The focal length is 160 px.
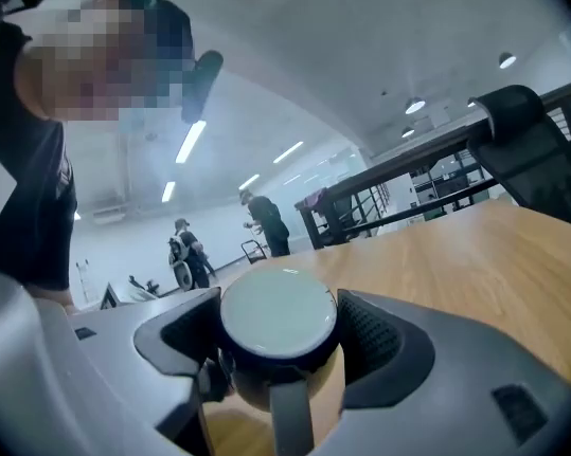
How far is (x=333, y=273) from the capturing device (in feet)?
1.500

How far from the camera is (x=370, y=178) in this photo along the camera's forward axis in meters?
0.656

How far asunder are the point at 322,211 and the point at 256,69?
1.330 metres

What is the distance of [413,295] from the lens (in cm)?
22.0

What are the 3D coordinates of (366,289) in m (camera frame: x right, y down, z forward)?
(0.170, 0.132, 0.311)

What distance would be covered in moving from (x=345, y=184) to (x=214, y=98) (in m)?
3.317

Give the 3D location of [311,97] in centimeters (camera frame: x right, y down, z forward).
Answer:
(34.3, -160.1, 159.2)

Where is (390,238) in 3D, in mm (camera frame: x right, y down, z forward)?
(369, 42, 508)

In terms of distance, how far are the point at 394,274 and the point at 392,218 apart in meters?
0.458

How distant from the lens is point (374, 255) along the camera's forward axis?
0.446m

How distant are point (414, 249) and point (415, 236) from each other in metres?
0.098

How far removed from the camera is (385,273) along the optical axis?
33.1 cm

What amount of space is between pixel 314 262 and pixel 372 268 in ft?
0.850

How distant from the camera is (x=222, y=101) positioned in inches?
99.54

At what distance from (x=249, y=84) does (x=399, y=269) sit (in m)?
3.694

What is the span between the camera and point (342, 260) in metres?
0.519

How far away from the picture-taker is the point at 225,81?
210.3 centimetres

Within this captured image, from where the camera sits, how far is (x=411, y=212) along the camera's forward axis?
0.594 m
